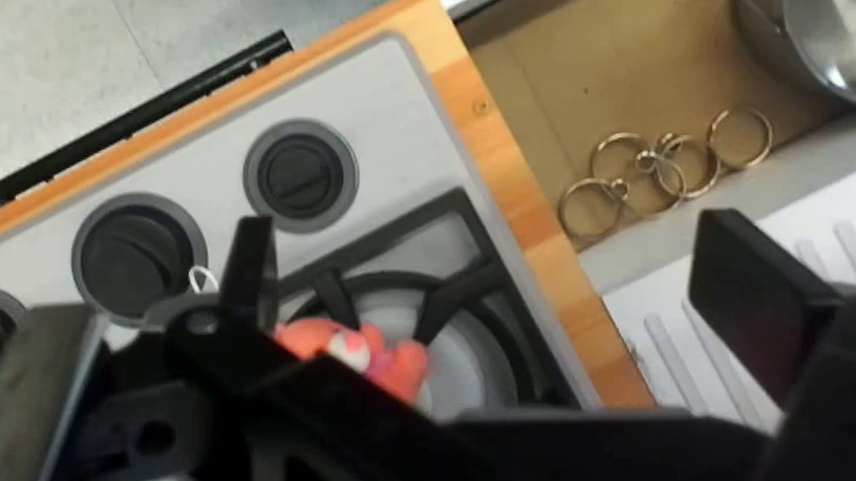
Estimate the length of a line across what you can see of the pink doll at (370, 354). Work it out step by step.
Actual size ≈ 5.6 cm
Edge pixels: (291, 322), (425, 377)
Apparent size = sqrt((425 - 291)^2 + (377 - 322)^2) = 145 px
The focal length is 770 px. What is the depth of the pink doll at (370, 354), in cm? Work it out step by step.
Depth = focal length * actual size / apparent size = 770 * 5.6 / 145 = 29.7 cm
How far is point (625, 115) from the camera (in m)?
0.426
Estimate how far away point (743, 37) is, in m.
0.419
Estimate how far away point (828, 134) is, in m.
0.405
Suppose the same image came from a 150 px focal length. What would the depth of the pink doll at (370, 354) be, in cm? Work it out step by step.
Depth = focal length * actual size / apparent size = 150 * 5.6 / 145 = 5.8 cm
